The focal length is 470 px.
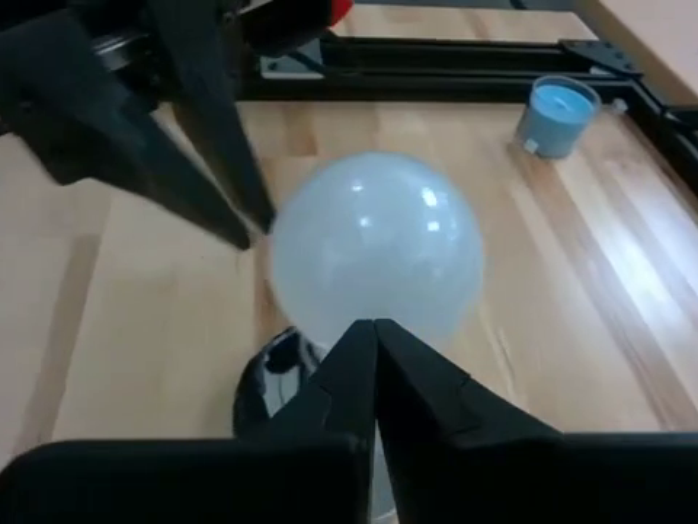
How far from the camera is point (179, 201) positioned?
13.2cm

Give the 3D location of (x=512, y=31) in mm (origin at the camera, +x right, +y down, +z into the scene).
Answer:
(176, -248, 508)

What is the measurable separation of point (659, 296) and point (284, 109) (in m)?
0.30

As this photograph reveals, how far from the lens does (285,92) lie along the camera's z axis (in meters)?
0.38

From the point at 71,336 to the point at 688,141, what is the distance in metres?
0.45

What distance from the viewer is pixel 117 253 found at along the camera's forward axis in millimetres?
278

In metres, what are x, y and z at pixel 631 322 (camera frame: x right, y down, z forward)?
(0.167, 0.036, 0.282)

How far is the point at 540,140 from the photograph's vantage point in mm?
365

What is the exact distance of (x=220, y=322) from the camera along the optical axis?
25.6cm

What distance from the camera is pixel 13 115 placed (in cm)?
12.7

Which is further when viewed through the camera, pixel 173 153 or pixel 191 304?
pixel 191 304

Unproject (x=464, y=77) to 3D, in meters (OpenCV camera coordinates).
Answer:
(0.099, -0.158, 0.408)

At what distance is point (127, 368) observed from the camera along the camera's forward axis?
235mm

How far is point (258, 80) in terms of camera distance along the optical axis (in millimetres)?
373

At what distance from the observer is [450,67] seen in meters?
0.42

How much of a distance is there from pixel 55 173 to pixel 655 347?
0.31 m

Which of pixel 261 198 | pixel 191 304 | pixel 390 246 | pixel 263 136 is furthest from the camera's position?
pixel 263 136

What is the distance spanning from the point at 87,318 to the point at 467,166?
0.894ft

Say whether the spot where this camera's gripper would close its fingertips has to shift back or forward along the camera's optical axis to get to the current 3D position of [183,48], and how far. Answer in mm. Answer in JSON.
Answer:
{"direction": "forward", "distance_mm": 25}

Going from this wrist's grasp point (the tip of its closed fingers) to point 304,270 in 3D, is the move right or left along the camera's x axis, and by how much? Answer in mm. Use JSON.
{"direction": "left", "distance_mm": 19}

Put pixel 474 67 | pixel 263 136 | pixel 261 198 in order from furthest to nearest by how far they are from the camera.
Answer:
pixel 474 67
pixel 263 136
pixel 261 198

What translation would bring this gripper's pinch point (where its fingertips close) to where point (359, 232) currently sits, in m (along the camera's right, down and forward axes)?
(-0.006, -0.025, 0.004)

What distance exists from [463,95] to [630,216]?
165mm

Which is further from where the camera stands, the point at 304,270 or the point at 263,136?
the point at 263,136

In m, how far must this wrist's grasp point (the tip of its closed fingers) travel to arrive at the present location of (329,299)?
0.02

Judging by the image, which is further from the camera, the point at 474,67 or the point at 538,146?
the point at 474,67

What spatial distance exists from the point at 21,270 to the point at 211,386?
136 mm
